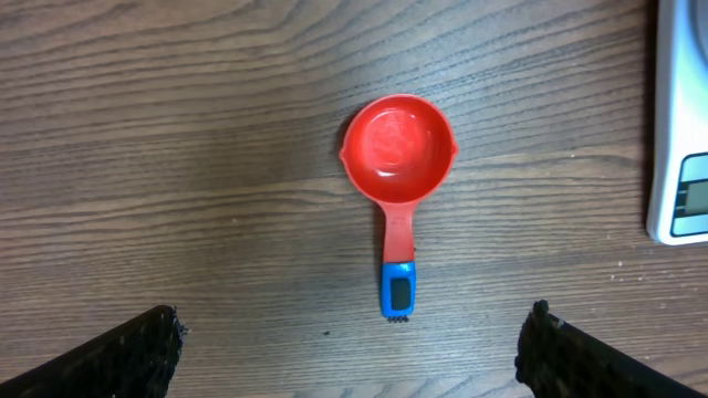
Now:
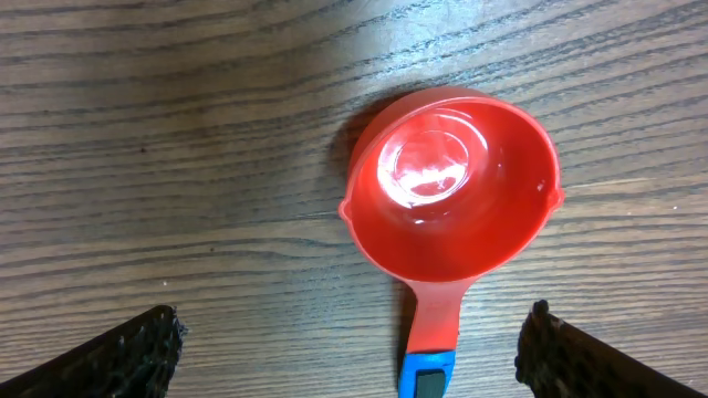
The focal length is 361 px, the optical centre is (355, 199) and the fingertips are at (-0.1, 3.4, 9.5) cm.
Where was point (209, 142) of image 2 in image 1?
[269, 130]
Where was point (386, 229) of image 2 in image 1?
[368, 173]
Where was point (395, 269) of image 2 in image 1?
[371, 193]
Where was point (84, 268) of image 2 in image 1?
[188, 208]
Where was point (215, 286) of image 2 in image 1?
[264, 223]
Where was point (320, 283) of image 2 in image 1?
[330, 221]
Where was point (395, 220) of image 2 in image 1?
[373, 170]
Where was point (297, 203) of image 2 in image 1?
[317, 167]
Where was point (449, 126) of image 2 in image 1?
[401, 119]
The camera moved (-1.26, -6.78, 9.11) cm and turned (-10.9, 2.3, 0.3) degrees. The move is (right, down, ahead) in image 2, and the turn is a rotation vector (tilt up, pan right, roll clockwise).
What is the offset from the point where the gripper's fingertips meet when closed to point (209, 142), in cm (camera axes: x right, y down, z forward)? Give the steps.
Same point in image 1: (269, 130)
Lens distortion: small
Without the rotation = (269, 130) rotated by (10.9, -2.3, -0.3) degrees = (247, 55)
Parallax in y = 55 - 142 = -87 px
Pixels from centre = 55 - 199 = -144 px
Depth = (focal length × move down - pixels from centre × move ahead) / parallax = (361 × (-6.78) - (-144) × 9.11) / (-87) = (-2447.58 - (-1311.84)) / (-87) = -1135.74 / (-87) = 13.1 cm
Right of the camera = (x - centre x) × depth / focal length = (209 - 355) × 13.1 / 361 = -5.3 cm
Down from the camera = (y - centre y) × depth / focal length = (142 - 199) × 13.1 / 361 = -2.1 cm
From the fingertips = (right, down, depth) - fingertips = (-5.3, -2.1, 13.1) - (-0.1, 3.4, 9.5) = (-5.2, -5.5, 3.6) cm
Would closing now pinch that exact spot? no
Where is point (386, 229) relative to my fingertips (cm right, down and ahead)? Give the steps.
Same point in image 1: (368, 173)
Lens distortion: small
Without the rotation = (368, 173) rotated by (10.9, -2.3, -0.3) degrees = (353, 102)
Parallax in y = 102 - 229 = -127 px
Pixels from centre = 102 - 199 = -97 px
Depth = (focal length × move down - pixels from centre × move ahead) / parallax = (361 × (-6.78) - (-97) × 9.11) / (-127) = (-2447.58 - (-883.67)) / (-127) = -1563.91 / (-127) = 12.3 cm
Right of the camera = (x - centre x) × depth / focal length = (386 - 355) × 12.3 / 361 = 1.1 cm
Down from the camera = (y - centre y) × depth / focal length = (229 - 199) × 12.3 / 361 = 1.0 cm
From the fingertips = (right, down, depth) - fingertips = (1.1, 1.0, 12.3) - (-0.1, 3.4, 9.5) = (1.2, -2.4, 2.8) cm
Would closing now pinch that exact spot? no
